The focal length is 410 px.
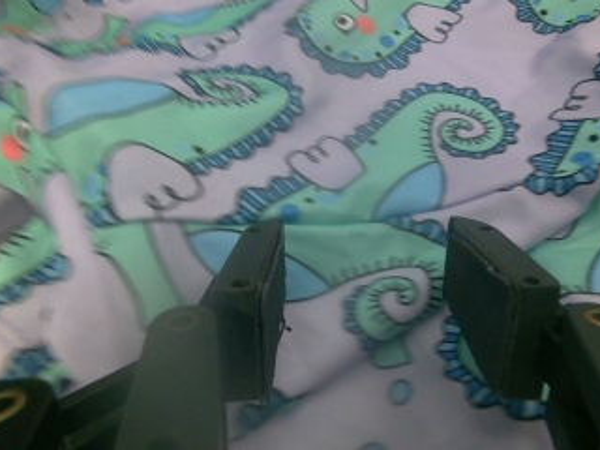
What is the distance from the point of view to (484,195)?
0.107m

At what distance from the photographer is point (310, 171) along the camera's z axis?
13.8 centimetres

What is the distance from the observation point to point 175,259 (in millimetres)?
105

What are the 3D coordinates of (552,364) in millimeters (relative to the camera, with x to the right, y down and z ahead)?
(40, 22, 62)

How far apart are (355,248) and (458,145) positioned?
5.2 centimetres

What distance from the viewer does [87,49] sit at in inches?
7.01

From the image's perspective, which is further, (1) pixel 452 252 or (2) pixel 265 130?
(2) pixel 265 130

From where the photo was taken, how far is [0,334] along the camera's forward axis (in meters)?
0.099

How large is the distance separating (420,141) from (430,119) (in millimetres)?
12

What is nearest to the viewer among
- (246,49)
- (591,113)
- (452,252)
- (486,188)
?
(452,252)

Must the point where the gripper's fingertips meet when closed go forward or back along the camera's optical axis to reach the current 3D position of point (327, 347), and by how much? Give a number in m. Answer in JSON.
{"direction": "back", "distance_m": 0.021}

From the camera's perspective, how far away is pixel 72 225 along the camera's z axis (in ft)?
0.356

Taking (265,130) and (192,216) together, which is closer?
(192,216)

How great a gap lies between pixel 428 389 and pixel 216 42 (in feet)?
0.518

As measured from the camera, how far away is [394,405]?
3.47 inches

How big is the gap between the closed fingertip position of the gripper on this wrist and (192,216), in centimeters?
4.6

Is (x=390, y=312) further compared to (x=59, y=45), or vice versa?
(x=59, y=45)

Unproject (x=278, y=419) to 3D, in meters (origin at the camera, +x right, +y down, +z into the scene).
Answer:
(-0.005, 0.042, 0.089)

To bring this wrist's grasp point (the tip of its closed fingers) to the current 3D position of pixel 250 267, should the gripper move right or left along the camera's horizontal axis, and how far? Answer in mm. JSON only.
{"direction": "left", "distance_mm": 26}

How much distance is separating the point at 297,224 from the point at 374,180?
0.125 feet

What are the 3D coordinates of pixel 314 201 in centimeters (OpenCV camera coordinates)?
(0.4, -0.7, 11.8)

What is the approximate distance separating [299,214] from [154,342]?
0.057 m

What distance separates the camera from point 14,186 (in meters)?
0.124

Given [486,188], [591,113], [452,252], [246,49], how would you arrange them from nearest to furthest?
[452,252], [486,188], [591,113], [246,49]

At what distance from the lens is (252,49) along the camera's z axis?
0.171 m

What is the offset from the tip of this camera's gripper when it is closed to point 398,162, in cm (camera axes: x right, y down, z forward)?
(1.6, -2.7, 2.2)
